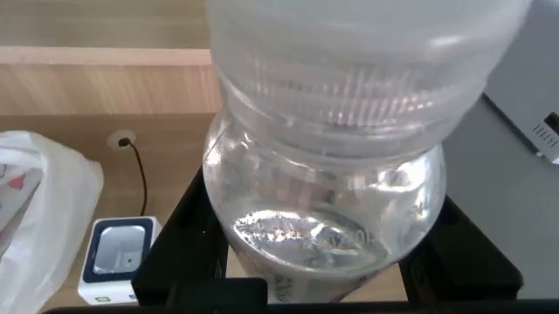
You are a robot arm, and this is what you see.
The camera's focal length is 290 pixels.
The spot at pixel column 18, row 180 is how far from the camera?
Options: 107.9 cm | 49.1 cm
49.1 cm
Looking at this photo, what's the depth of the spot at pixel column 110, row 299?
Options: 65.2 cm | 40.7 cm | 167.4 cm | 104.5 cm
40.7 cm
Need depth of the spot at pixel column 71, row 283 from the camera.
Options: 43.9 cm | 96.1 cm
43.9 cm
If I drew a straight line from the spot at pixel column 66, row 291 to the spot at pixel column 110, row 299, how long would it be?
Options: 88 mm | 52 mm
88 mm
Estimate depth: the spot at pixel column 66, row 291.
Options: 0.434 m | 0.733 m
0.434 m
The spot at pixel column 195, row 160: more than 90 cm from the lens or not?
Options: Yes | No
No
